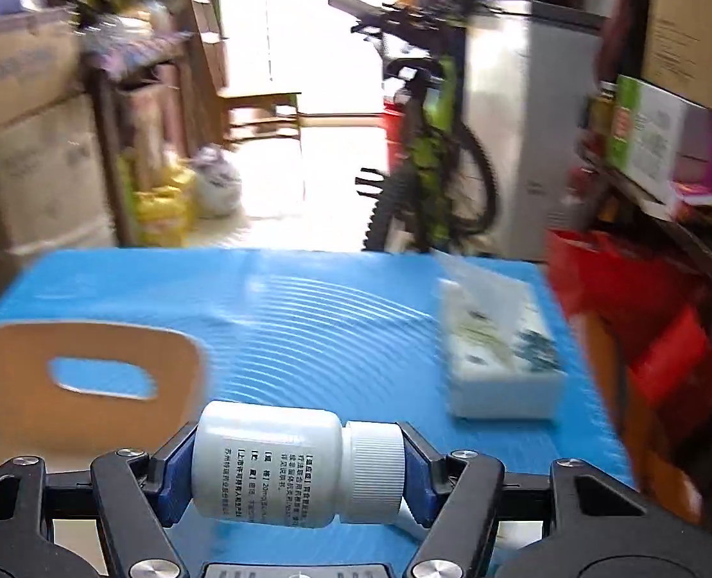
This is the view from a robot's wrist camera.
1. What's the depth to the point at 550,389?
350mm
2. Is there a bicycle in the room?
Yes, there is.
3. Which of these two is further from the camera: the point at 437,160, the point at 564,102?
the point at 564,102
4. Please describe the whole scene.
A gripper holds a white bottle in front of a table with a bright blue cover, where a tissue box sits and a wooden chair is pulled up. Behind the table are a black and green bicycle, a wooden stool and a bright opening. Boxes, bags and other household things are piled along both sides of the room.
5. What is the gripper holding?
A white plastic bottle with a ridged cap
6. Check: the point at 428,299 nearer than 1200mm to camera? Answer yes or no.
yes
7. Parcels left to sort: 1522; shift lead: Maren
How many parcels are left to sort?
1522 parcels
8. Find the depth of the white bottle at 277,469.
107mm
